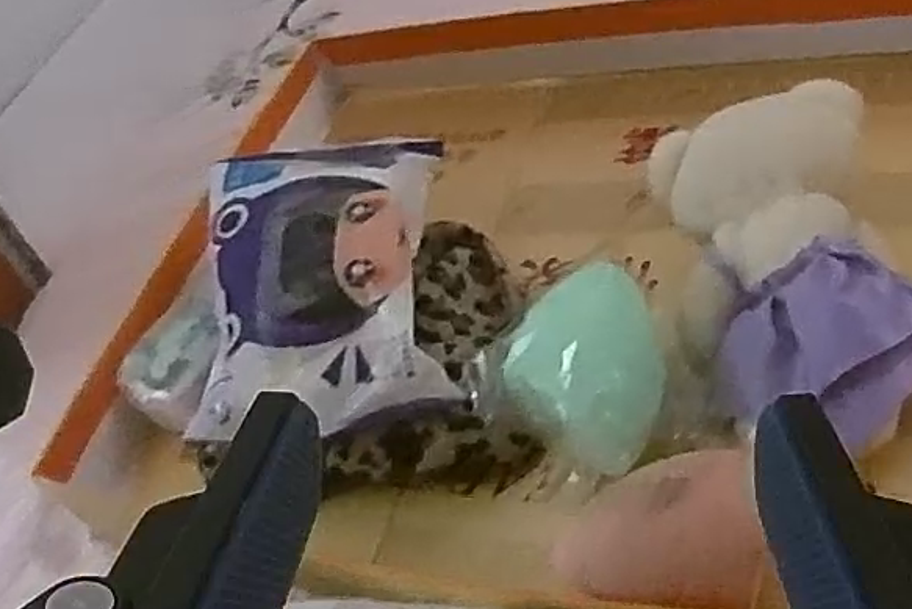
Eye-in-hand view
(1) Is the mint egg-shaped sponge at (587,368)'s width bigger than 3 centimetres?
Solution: yes
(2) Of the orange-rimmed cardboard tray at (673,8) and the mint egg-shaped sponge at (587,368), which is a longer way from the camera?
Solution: orange-rimmed cardboard tray
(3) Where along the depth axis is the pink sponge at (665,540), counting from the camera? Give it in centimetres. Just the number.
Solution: 18.7
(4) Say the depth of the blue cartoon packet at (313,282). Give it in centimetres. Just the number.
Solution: 25.6
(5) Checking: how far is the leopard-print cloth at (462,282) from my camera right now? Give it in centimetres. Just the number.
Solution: 29.1
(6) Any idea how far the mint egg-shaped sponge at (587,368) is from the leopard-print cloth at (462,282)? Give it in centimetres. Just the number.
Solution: 7.6
